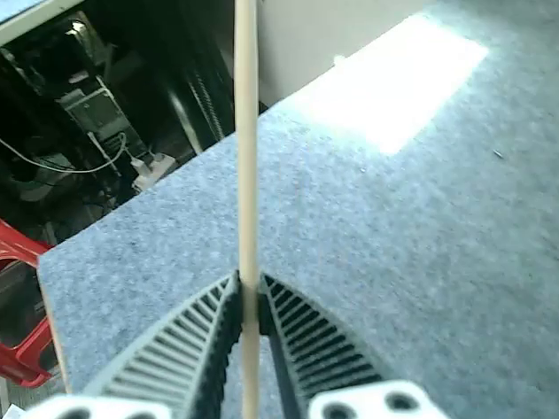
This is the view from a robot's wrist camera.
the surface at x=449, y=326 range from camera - 9 in
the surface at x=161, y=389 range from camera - 3 in
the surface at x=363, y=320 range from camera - 10 in
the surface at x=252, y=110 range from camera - 5 in
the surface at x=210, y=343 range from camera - 4 in
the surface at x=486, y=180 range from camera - 11 in
